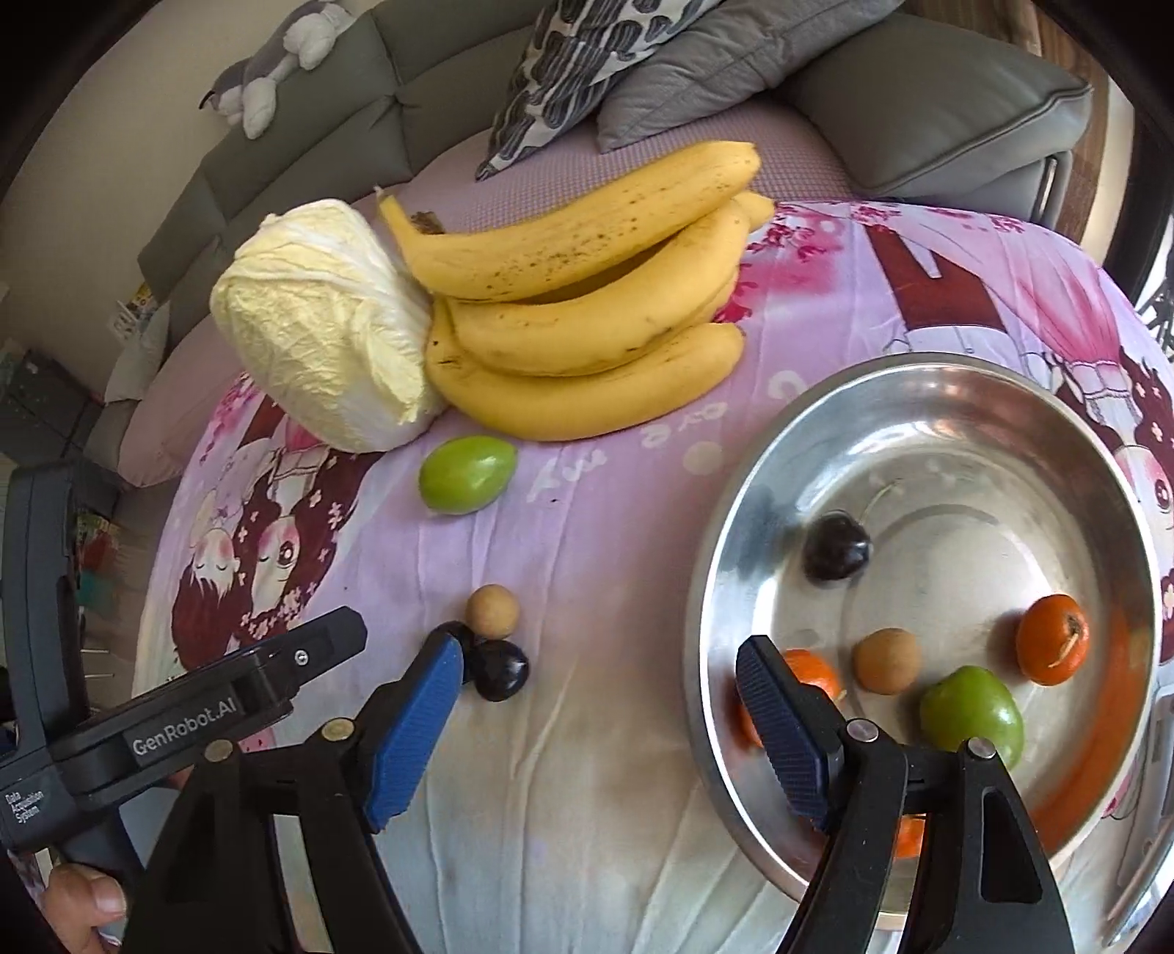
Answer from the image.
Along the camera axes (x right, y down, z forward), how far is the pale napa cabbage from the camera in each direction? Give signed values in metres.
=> (-0.123, -0.088, 0.164)
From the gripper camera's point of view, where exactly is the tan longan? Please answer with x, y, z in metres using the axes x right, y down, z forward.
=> (-0.045, 0.042, 0.195)
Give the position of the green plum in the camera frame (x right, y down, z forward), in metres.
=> (-0.063, -0.022, 0.218)
